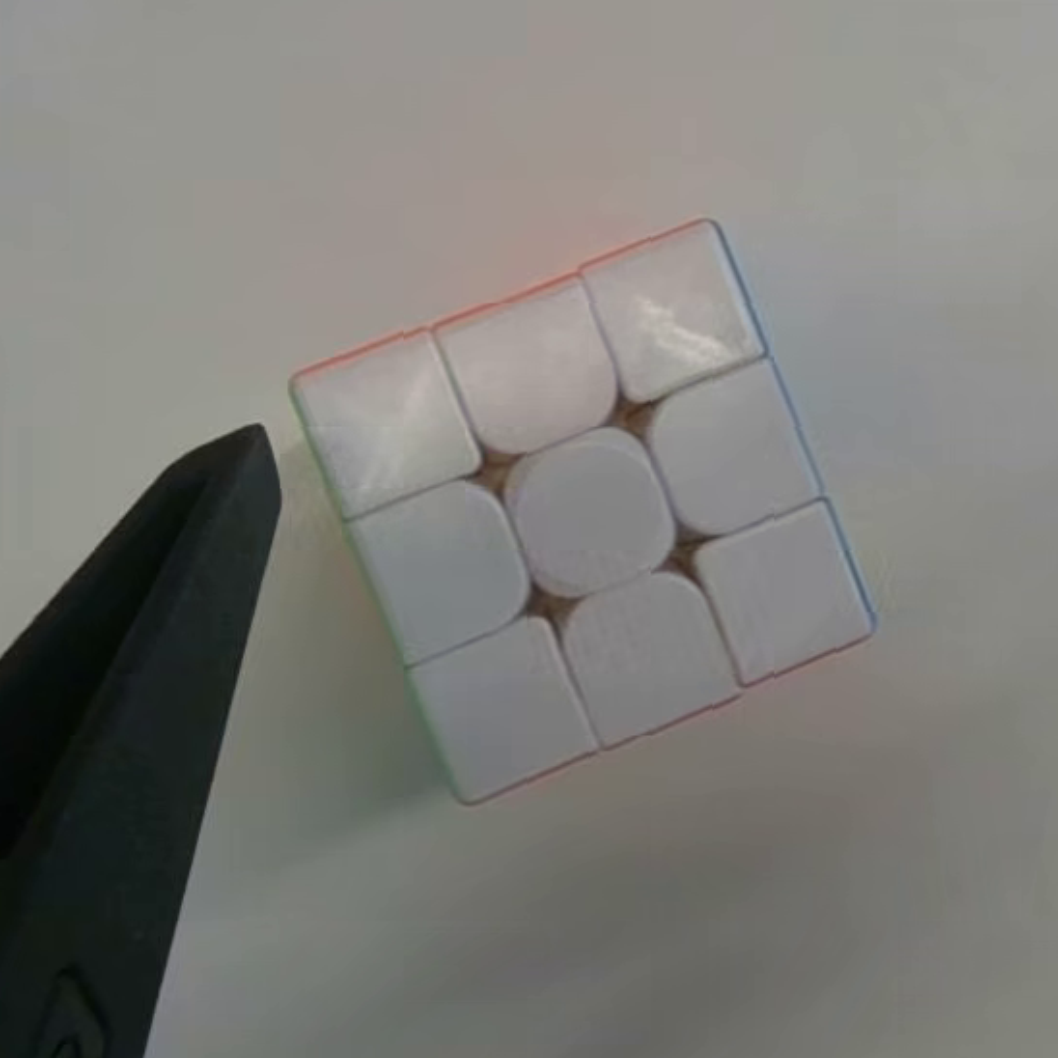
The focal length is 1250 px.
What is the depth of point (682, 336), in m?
0.15
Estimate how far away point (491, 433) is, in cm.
15.0
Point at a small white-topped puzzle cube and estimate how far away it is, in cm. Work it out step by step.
Location: (560, 443)
Opposite edges: (502, 301), (670, 722)
Span in pixels = √((670 - 502)² + (722 - 301)²) = 453 px
Real span ≈ 5.5 cm
Distance = focal length × real span / span in pixels = 1250 × 5.5 / 453 = 15.2 cm
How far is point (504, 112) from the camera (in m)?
0.21
